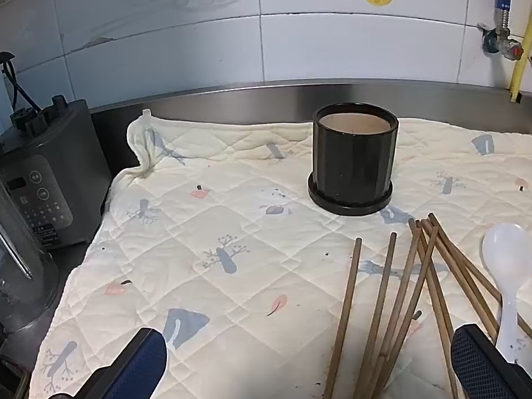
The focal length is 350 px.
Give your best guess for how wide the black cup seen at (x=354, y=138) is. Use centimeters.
Something like 9.5 cm.
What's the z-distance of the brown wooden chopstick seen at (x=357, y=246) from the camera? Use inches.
15.1 in, roughly.
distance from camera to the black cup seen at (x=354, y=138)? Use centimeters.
Around 36.5 cm.
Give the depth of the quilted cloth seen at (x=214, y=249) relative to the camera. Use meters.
0.385 m.
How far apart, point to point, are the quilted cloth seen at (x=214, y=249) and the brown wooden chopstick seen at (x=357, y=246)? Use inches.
They're about 6.4 in apart.
